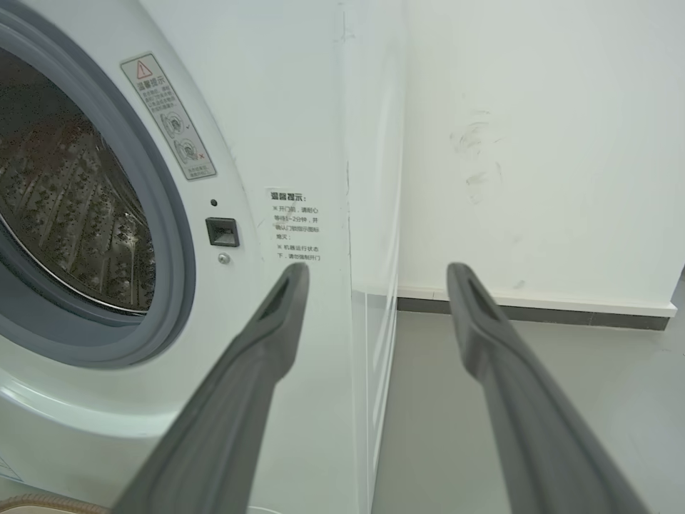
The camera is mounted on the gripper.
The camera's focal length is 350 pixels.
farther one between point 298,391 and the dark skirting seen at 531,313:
the dark skirting seen at 531,313
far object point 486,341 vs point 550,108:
point 550,108
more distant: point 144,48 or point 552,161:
point 552,161
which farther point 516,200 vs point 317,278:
point 516,200
